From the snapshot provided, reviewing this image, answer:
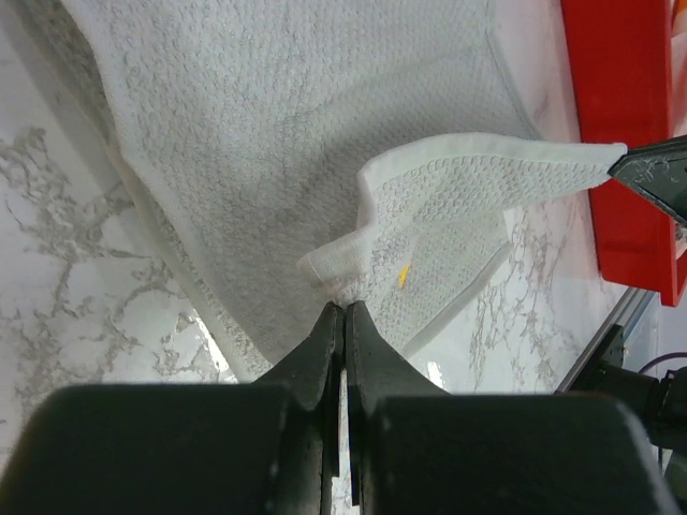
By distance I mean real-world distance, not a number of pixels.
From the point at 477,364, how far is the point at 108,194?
28.8 cm

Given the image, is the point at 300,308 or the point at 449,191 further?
the point at 449,191

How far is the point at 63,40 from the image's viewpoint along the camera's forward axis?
0.136m

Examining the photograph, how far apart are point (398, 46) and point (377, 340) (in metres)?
0.185

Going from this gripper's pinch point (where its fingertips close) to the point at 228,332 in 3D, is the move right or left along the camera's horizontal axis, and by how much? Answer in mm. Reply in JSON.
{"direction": "left", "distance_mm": 52}

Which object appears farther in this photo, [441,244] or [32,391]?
[441,244]

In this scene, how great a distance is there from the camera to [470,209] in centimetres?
23.3

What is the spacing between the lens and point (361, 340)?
0.106 m

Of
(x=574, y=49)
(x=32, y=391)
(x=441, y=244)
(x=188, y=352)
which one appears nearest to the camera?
(x=32, y=391)

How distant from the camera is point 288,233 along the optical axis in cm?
19.4

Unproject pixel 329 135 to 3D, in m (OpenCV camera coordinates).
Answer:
(-0.010, -0.061, 0.206)

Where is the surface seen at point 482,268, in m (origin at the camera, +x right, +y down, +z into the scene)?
(0.097, 0.007, 0.308)

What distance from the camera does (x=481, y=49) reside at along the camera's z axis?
0.276 meters

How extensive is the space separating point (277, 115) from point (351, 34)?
61mm

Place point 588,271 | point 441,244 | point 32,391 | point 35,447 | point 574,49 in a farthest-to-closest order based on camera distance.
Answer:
point 588,271, point 574,49, point 441,244, point 32,391, point 35,447

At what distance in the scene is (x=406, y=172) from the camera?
206mm

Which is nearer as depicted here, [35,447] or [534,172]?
[35,447]

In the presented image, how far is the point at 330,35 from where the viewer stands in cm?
19.9

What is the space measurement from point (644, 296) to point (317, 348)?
72.6cm

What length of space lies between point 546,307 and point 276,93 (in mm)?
346

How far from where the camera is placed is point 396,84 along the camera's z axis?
0.231 metres

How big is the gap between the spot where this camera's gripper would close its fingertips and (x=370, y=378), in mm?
66

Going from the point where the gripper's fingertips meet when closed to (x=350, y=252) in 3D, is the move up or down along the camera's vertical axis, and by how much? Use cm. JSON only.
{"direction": "up", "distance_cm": 2.1}

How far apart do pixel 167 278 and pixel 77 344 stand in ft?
0.127

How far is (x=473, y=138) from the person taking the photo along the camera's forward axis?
0.209 m

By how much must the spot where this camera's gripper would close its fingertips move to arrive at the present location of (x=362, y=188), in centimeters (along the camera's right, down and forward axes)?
(0.7, -5.0, 3.6)

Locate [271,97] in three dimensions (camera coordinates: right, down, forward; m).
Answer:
(-0.035, -0.071, 0.184)
